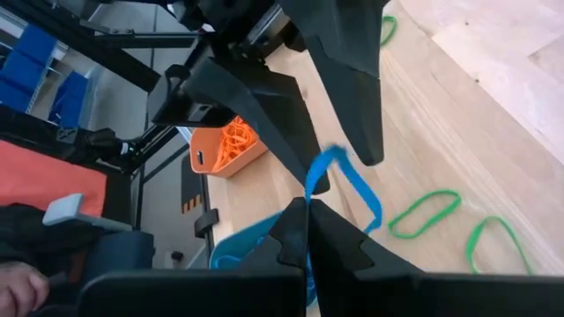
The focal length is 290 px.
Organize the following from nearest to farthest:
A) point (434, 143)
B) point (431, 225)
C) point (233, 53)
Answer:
1. point (233, 53)
2. point (431, 225)
3. point (434, 143)

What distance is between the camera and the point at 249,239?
0.358 m

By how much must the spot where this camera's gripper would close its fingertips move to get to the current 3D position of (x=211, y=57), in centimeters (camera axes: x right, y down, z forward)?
(-4.3, -6.5, 2.0)

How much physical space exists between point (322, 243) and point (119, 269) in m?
1.315

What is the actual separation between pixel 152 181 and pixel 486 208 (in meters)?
2.463

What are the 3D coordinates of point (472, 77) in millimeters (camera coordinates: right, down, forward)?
(210, -91, 313)

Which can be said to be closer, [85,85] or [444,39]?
[444,39]

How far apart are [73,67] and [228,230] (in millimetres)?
4544

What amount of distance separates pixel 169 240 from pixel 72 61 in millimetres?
3421

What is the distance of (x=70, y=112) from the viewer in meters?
3.356

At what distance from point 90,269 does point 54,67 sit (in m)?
3.566

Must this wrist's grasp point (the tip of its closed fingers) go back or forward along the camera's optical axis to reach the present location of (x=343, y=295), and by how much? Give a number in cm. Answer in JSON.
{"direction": "back", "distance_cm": 4.4}

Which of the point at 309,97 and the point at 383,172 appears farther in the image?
the point at 309,97

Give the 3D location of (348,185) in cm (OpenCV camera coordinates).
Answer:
(8.2, 3.1, 35.6)

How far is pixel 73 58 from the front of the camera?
3.877 meters

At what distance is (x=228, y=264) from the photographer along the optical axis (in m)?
0.369

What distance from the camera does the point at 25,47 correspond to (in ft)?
10.450

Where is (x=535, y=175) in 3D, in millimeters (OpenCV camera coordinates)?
(223, 14, 250)

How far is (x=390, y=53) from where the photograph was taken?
39.2 centimetres

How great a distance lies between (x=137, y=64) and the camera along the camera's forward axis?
20.55 inches

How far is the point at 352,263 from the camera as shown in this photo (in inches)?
2.41

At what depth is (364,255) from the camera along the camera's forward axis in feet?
0.209

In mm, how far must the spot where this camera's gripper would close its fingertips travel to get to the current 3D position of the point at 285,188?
304

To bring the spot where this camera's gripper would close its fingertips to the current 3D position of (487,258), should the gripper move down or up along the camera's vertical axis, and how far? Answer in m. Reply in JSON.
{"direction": "down", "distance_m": 0.068}

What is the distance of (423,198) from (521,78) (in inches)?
6.06

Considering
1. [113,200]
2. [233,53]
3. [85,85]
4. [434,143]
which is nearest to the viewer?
[233,53]

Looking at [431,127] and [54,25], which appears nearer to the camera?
[431,127]
